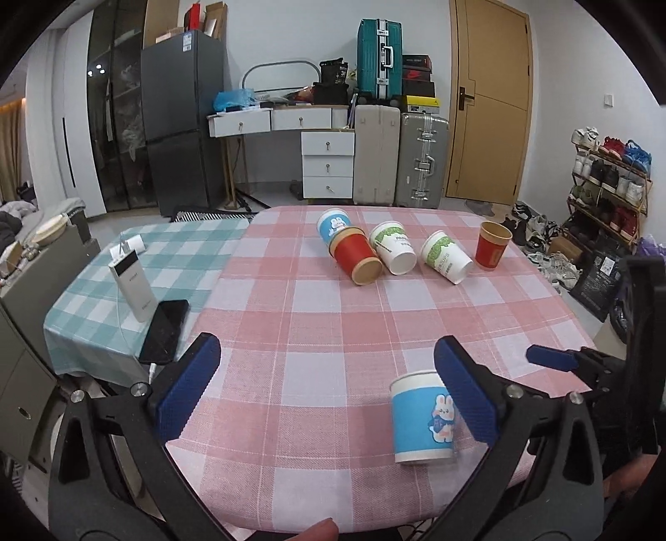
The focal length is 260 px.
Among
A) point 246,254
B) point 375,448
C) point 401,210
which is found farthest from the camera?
point 401,210

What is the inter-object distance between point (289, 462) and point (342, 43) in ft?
7.730

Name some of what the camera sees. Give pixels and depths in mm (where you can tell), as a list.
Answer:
- pink checked tablecloth (333, 333): 341 mm
- white power bank (132, 289): 413 mm
- red cup (356, 260): 404 mm
- blue bunny cup (423, 416): 183 mm
- green checked cloth (96, 291)
- black phone (165, 331): 417 mm

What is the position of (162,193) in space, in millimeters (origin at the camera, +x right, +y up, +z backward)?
(-1311, 552, -1693)

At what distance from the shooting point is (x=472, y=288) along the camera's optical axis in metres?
0.413

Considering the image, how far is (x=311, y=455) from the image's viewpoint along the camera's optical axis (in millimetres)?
200

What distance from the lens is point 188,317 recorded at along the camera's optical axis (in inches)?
18.42

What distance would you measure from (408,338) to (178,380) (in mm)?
311

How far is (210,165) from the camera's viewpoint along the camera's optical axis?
1.699 metres

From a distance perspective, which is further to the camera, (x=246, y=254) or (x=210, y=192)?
(x=210, y=192)

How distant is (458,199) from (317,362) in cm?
242.3

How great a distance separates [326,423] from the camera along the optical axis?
0.232m

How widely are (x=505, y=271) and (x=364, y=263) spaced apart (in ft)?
1.093

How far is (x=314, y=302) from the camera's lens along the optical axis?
0.391 metres

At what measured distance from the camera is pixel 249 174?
7.000ft

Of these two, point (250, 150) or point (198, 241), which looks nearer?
point (198, 241)

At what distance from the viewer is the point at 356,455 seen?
20.0cm

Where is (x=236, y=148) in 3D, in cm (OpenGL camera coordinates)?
(-78.1, 98.2, -196.6)
